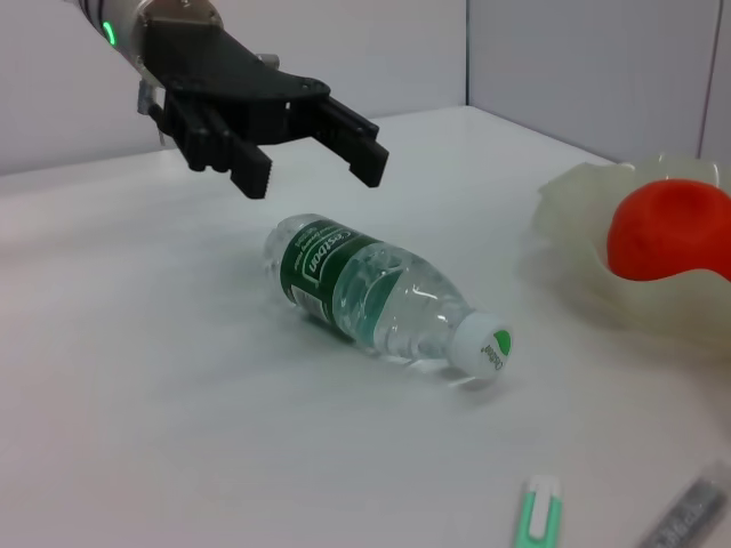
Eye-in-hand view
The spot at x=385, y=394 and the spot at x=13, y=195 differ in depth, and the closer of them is the spot at x=385, y=394.
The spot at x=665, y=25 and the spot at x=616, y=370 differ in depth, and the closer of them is the spot at x=616, y=370.
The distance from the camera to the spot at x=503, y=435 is 336 mm.
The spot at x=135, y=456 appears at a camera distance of 338 mm.
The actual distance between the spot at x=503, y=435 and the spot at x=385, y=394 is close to 67 mm.
